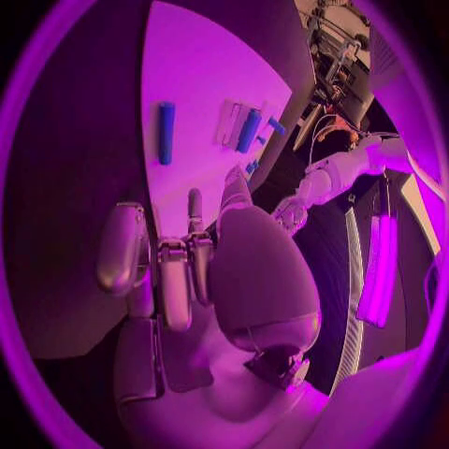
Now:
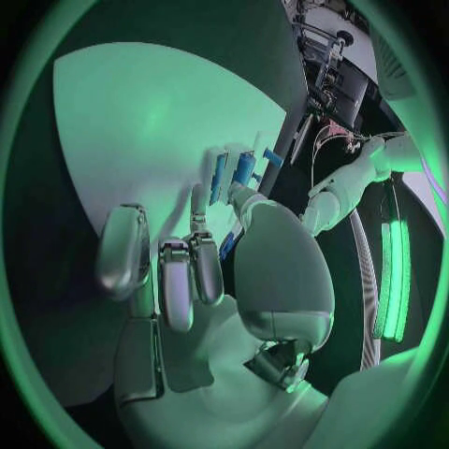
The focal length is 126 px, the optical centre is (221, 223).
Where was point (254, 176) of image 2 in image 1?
[259, 138]
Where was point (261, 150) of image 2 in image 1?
[267, 116]
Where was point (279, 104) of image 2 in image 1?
[286, 82]
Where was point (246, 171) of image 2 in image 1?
[254, 123]
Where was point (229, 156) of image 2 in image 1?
[241, 108]
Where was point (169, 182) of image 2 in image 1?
[199, 112]
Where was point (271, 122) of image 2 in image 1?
[277, 95]
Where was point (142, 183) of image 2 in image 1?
[182, 104]
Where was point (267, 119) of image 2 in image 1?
[273, 91]
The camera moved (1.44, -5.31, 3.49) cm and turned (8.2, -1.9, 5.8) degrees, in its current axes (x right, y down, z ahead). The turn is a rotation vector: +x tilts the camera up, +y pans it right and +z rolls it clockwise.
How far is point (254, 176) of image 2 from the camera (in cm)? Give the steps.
Match in image 1: (259, 138)
Lens distortion: too large to triangulate
Depth by eye: about 23.9 cm
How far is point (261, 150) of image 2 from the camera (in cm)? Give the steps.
Match in image 1: (267, 116)
Lens distortion: too large to triangulate
Depth by eye: about 22.9 cm
